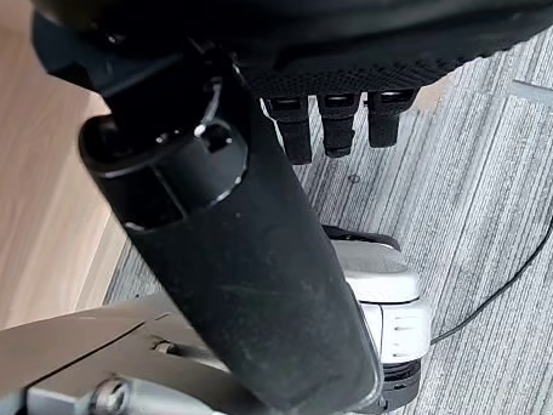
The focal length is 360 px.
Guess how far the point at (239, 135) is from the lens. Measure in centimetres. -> 6.6 cm
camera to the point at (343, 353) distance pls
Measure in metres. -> 0.092 m
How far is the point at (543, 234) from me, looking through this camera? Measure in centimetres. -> 53.4 cm
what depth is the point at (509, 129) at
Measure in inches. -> 21.5 in
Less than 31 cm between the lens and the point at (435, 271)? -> No
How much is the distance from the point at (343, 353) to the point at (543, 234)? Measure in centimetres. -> 58.7 cm
